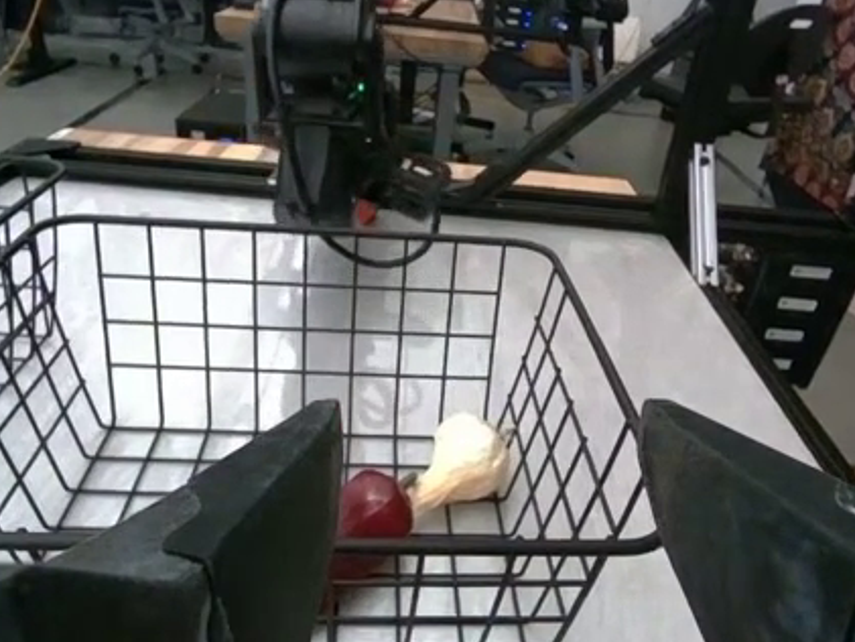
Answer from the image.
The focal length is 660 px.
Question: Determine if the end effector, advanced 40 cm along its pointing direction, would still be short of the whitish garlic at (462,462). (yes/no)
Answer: no

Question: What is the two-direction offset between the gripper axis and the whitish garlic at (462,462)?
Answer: right by 0.6 cm; down by 14.1 cm

